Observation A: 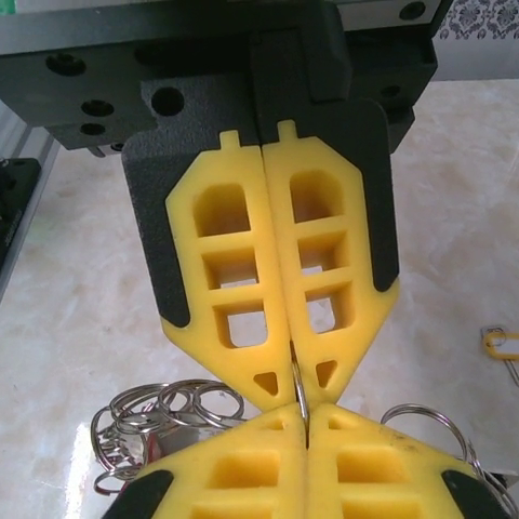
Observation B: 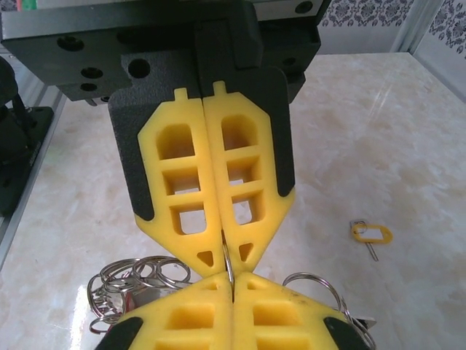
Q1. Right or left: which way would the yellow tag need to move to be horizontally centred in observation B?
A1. Left.

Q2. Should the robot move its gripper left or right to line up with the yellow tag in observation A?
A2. Right.

